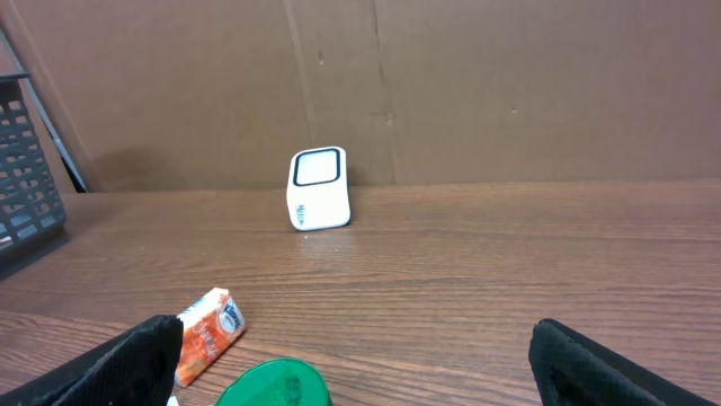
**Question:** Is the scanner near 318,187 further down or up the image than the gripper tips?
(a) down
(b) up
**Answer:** b

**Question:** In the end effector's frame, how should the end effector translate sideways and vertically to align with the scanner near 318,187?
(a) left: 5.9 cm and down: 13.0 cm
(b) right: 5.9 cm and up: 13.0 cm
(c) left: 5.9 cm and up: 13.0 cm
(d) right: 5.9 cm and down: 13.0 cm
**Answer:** a

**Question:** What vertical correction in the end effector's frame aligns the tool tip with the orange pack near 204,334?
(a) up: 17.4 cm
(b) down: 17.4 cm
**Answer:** b

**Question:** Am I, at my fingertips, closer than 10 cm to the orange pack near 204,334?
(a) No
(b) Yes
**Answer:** a

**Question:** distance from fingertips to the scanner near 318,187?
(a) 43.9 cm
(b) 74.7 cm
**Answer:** a

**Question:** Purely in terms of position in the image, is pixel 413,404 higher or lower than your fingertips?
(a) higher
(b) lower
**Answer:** b

